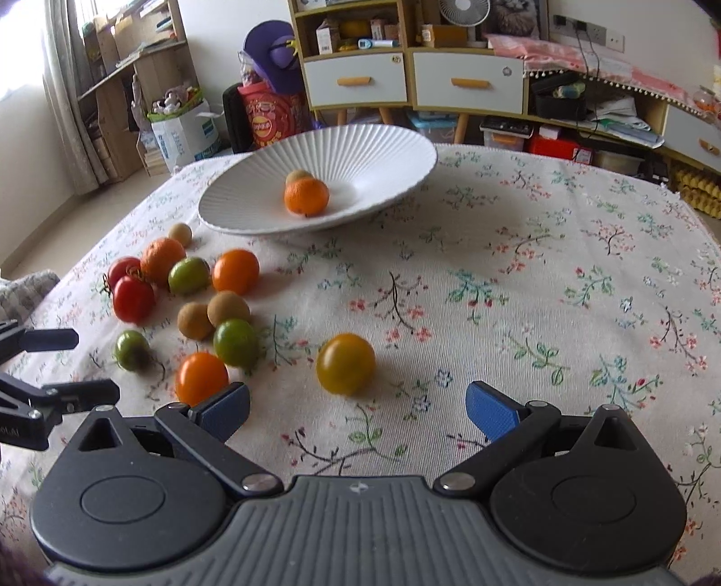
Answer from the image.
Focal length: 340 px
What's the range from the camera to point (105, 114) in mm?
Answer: Maybe 1382 millimetres.
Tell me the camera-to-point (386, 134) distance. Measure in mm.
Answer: I'd estimate 307 millimetres.
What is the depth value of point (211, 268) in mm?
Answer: Roughly 263 millimetres from the viewpoint.
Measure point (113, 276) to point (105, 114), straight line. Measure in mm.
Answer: Around 2132 millimetres, point to point.
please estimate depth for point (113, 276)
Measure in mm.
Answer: Somewhere near 234 millimetres.
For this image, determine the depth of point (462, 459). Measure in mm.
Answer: The depth is 136 millimetres.
